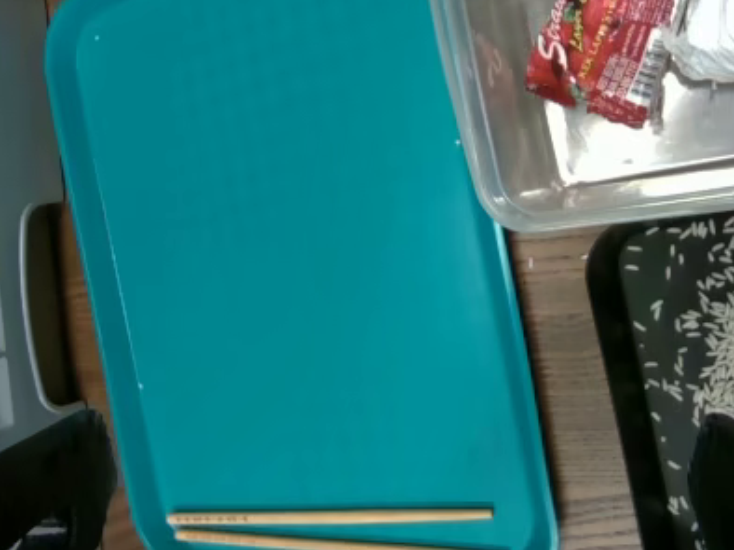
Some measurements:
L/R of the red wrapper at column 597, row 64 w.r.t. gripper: right
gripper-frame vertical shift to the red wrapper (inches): up: 0.9
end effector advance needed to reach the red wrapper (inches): 8.1
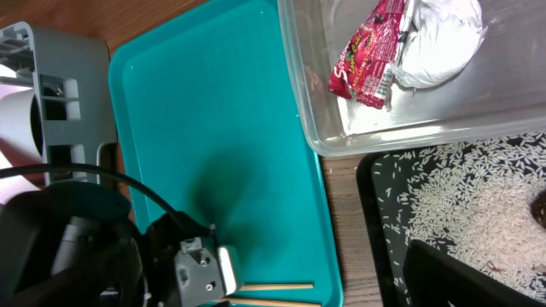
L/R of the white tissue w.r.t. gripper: right
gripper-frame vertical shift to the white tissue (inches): up: 2.2
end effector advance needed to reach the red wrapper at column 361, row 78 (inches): 8.1
